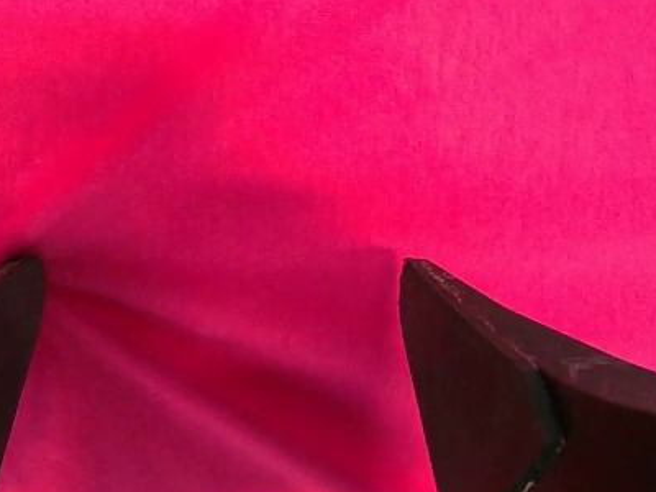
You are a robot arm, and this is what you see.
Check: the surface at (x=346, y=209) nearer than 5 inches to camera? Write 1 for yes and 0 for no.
0
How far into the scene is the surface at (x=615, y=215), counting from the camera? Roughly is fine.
7 inches
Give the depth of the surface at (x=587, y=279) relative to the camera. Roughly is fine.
7 inches
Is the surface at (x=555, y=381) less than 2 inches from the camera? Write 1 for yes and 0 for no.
0
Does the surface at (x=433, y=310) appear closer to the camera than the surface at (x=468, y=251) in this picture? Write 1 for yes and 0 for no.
1
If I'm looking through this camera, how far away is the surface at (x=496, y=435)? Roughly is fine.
4 inches
